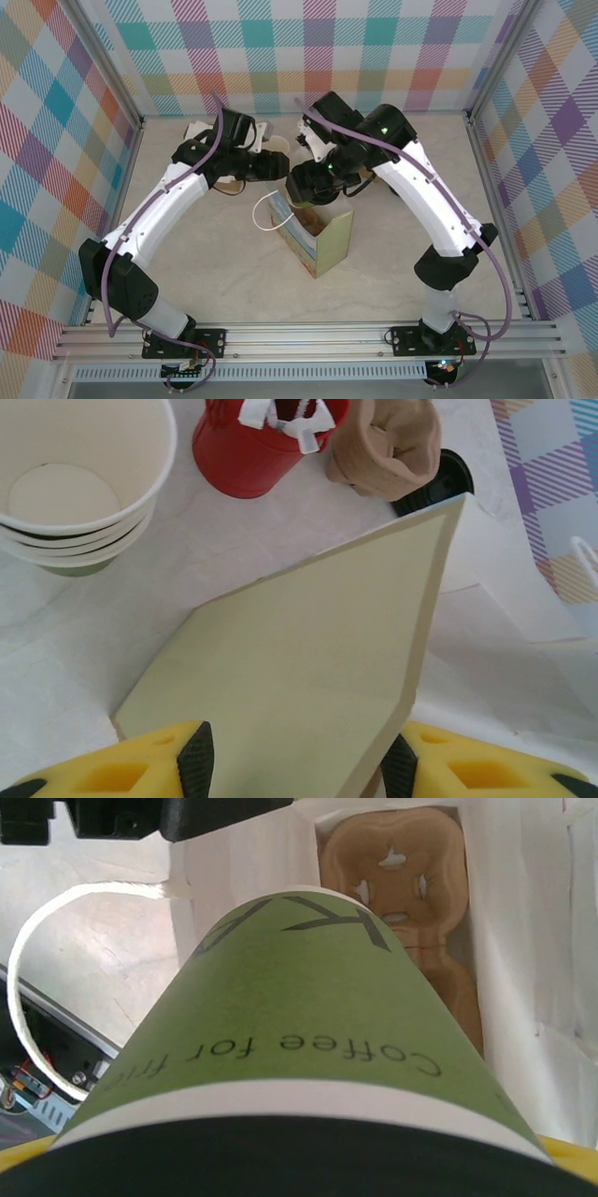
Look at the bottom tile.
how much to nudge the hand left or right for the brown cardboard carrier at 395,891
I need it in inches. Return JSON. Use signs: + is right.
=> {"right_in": 3.6}
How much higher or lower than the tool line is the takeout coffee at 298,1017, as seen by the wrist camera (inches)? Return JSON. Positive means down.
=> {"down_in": -1.4}
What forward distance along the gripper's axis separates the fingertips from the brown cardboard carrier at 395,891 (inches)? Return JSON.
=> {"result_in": 11.9}
